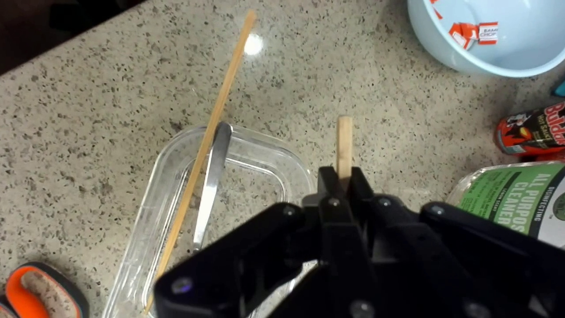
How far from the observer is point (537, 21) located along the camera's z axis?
341mm

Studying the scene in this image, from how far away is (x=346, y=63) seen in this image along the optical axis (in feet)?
1.137

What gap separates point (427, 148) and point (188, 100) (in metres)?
0.256

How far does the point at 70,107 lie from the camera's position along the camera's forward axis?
0.292 m

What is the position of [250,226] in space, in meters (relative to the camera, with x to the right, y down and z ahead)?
(-0.012, 0.023, 0.111)

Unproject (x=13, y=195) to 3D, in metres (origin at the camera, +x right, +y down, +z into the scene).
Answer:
(-0.231, 0.031, 0.276)

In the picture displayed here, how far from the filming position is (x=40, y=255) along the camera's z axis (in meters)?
0.274

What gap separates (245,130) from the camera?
0.317 meters

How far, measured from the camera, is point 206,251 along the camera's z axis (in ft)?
0.325

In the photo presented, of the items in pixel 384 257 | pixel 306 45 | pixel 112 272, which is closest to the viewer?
pixel 384 257

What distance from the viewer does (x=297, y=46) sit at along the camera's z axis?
0.338m

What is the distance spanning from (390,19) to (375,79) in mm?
74

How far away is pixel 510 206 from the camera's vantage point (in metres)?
0.279

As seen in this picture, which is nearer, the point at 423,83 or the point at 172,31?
the point at 172,31

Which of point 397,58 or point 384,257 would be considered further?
point 397,58

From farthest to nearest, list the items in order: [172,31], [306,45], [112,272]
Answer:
[306,45] → [172,31] → [112,272]

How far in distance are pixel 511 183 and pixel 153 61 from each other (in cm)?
35.1

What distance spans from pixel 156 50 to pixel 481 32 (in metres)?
0.351

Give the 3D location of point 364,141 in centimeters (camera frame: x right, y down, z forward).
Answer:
(8.4, -1.9, 34.1)

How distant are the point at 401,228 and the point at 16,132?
0.328m

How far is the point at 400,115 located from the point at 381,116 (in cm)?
2.3

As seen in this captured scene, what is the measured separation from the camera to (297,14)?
342 mm

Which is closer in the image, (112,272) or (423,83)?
(112,272)
